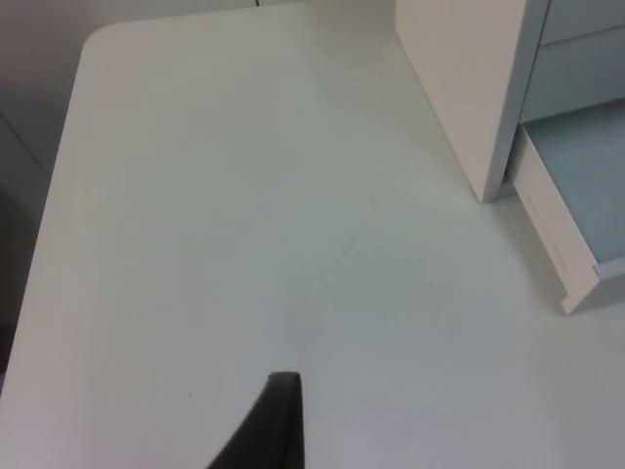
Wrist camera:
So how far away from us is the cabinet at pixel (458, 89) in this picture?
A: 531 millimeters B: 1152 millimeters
A
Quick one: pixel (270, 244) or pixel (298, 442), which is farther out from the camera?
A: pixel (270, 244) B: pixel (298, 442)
A
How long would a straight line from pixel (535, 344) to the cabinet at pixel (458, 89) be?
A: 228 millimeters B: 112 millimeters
A
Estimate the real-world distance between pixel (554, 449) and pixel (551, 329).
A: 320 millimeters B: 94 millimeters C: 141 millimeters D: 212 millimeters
B
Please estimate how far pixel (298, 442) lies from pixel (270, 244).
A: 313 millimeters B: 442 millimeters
B
